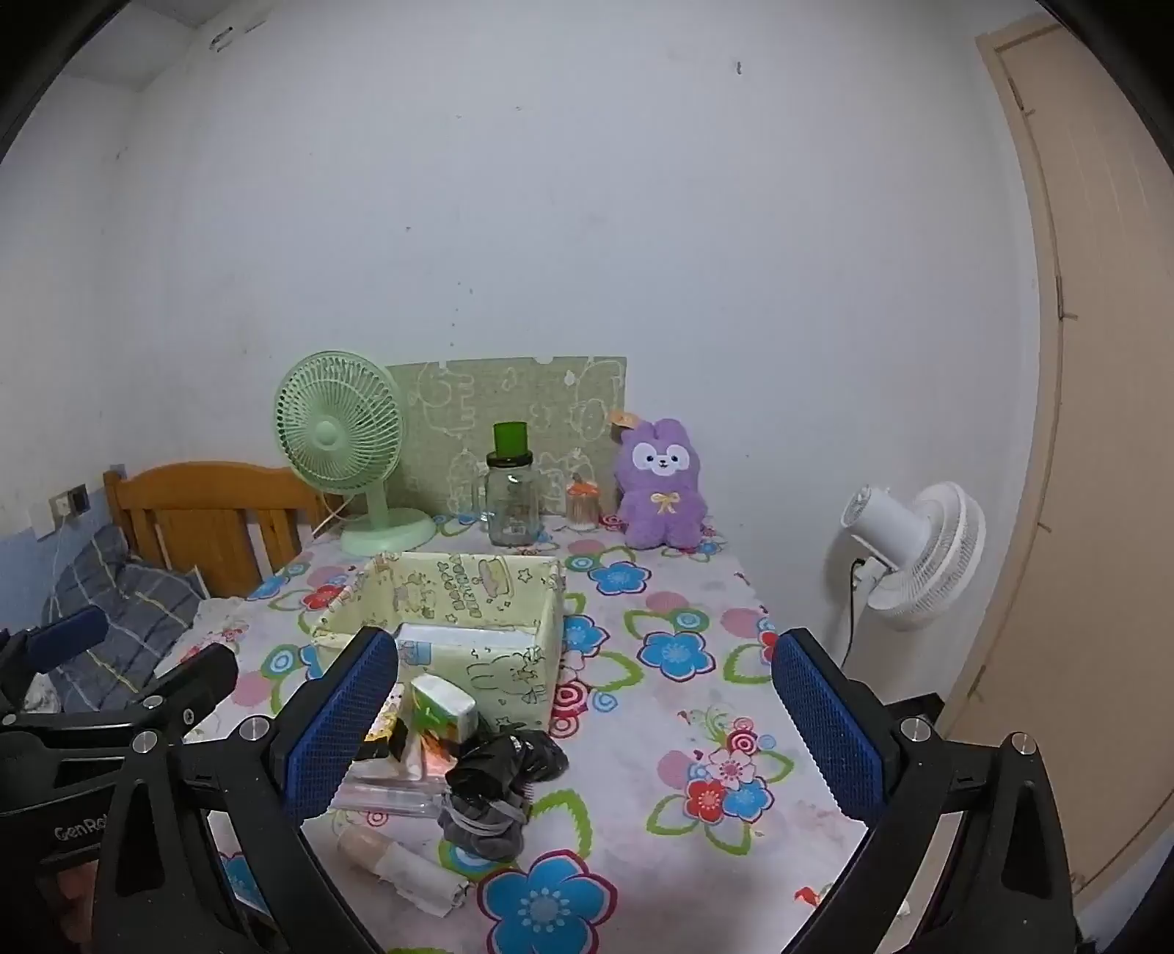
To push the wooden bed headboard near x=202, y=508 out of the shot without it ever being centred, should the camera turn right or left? Right
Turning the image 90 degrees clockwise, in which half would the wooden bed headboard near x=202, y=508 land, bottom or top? Top
